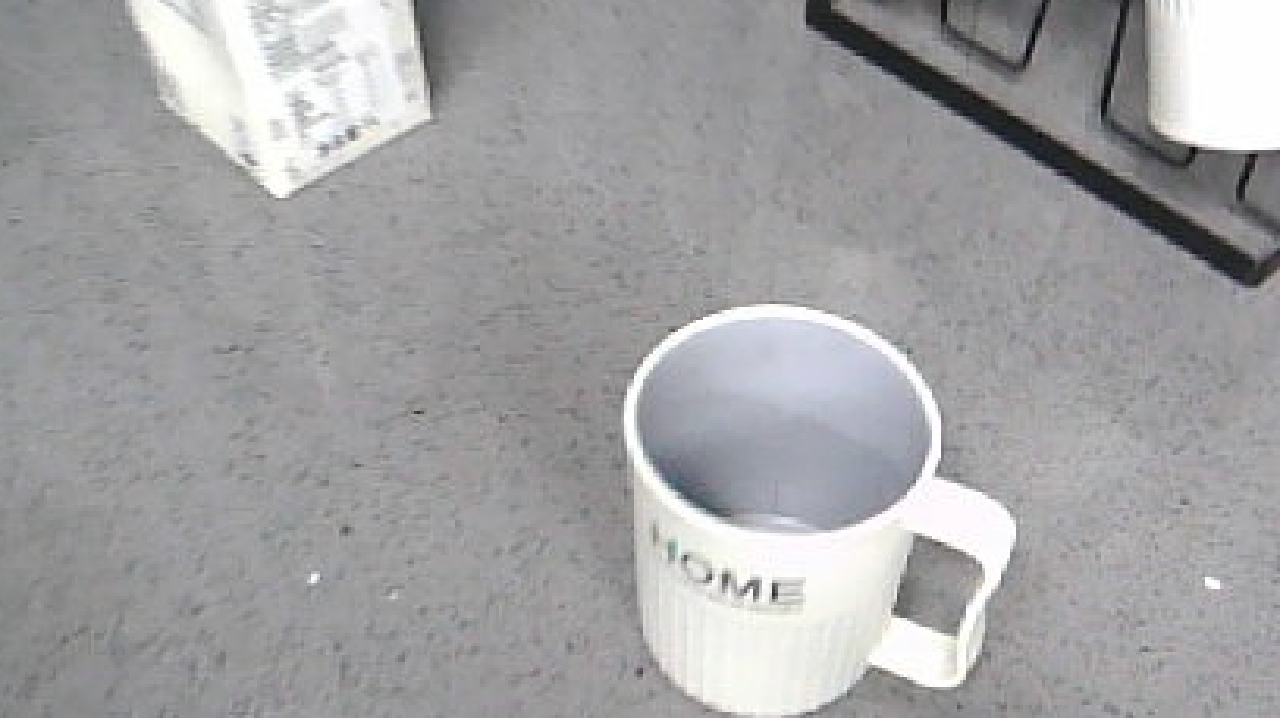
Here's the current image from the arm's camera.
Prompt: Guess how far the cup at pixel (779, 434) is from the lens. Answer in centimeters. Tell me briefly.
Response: It's roughly 45.1 cm from the lens.

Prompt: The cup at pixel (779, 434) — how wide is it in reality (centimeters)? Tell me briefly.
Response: Just about 8.9 cm.

